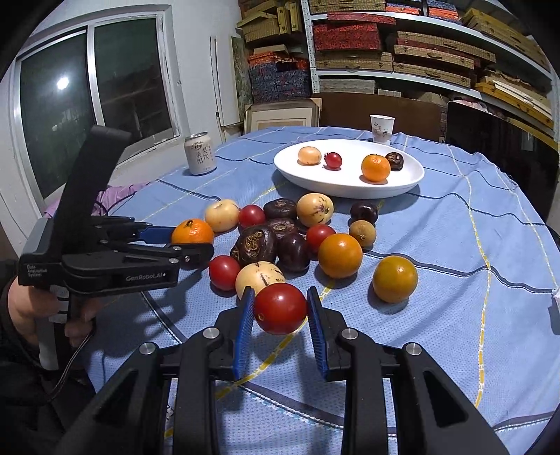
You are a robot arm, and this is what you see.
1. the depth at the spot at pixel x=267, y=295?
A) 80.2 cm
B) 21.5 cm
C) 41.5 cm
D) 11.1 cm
D) 11.1 cm
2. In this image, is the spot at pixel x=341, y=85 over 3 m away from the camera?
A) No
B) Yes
A) No
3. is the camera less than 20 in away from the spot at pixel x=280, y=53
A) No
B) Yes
A) No
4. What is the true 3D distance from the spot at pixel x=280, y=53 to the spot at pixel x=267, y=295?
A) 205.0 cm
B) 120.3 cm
A) 205.0 cm
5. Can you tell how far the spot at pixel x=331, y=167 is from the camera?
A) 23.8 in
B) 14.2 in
B) 14.2 in
